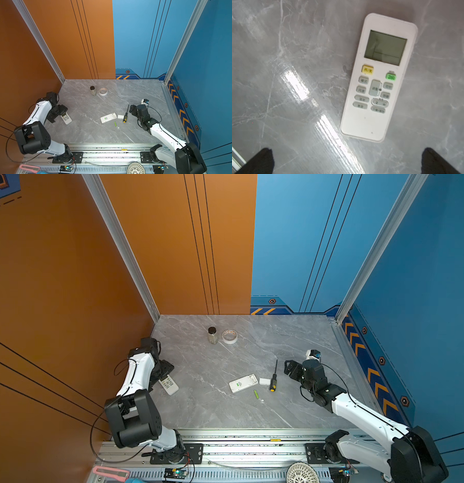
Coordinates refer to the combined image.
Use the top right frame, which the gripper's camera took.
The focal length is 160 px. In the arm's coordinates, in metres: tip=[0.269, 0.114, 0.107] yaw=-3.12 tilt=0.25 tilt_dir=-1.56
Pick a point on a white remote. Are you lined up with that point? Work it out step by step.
White remote: pixel (378, 76)
Spot straight below the gripper: (346, 101)
Offset right in the picture ≈ 0.036 m
Offset up in the picture ≈ 0.027 m
Picture right, in the arm's axes = (cos(yaw), sin(yaw)) = (cos(-3.12), sin(-3.12)) = (-1.000, -0.022)
Picture up, in the arm's axes = (-sin(yaw), cos(yaw)) = (0.022, -1.000)
Move = offset right * picture right + offset up * picture up = 0.036 * (-1.000, -0.022) + 0.027 * (0.022, -1.000) = (-0.035, -0.028) m
New position = tip + move = (0.269, 0.114) + (-0.035, -0.028) = (0.234, 0.086) m
Distance to move = sqrt((-0.035)^2 + (-0.028)^2) = 0.045 m
Lined up (within 0.02 m)? 0.045 >= 0.02, so no
